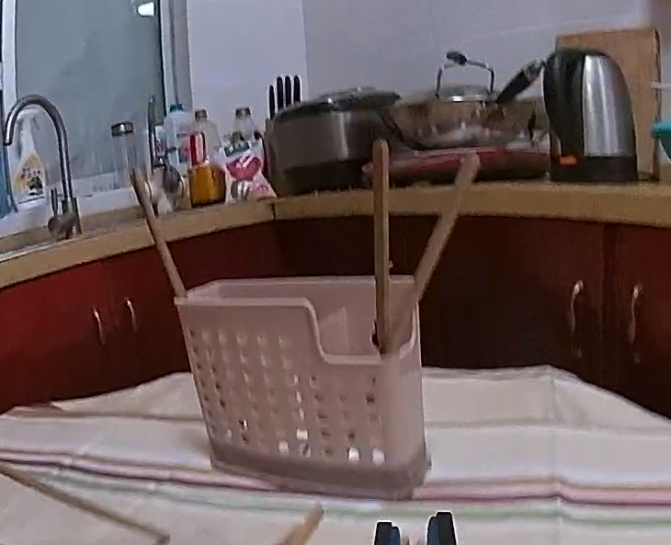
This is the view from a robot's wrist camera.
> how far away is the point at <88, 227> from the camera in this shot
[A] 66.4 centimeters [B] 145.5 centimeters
[B]
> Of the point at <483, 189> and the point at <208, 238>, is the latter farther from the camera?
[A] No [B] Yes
[B]
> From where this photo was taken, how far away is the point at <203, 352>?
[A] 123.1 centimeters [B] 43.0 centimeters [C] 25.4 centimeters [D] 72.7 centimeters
[B]
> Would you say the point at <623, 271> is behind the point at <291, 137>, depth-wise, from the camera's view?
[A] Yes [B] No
[B]
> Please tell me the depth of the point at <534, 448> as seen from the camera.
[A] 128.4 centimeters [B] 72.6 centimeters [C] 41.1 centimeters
[C]
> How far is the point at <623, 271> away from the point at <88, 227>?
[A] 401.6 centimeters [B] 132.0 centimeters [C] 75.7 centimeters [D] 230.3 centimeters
[B]
